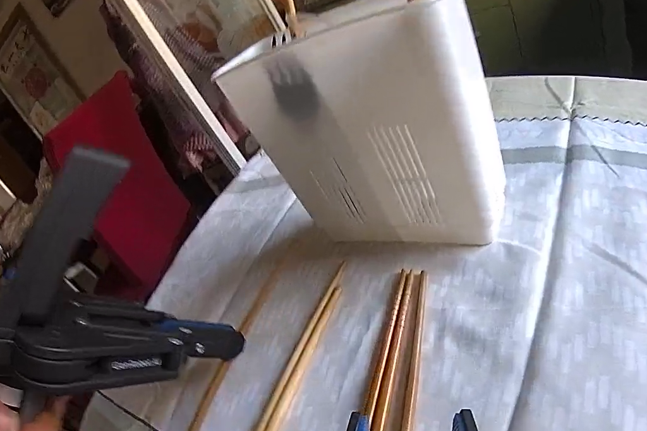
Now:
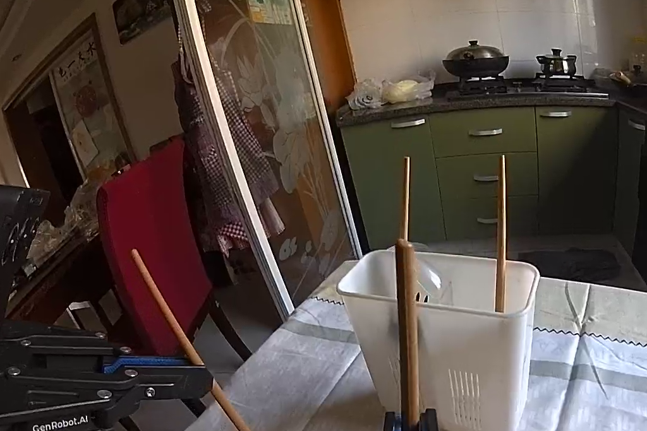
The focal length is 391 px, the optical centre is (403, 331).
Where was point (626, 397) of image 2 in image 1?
[646, 177]
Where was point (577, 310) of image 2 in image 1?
[563, 98]
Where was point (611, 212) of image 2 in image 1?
[603, 60]
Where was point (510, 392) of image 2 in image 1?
[461, 143]
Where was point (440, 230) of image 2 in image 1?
hidden
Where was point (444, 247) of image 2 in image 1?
hidden
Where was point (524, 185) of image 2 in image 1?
[502, 40]
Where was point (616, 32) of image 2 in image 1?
out of view
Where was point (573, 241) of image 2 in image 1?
hidden
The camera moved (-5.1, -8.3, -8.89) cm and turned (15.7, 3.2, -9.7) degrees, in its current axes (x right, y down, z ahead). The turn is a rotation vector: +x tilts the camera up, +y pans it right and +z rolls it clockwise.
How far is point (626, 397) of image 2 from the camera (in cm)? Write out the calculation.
Match in image 1: (646, 177)
Lens distortion: too large to triangulate
Estimated depth ≈ 34.6 cm
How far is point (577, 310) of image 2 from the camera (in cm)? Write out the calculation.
Match in image 1: (563, 98)
Lens distortion: too large to triangulate
Estimated depth ≈ 45.9 cm
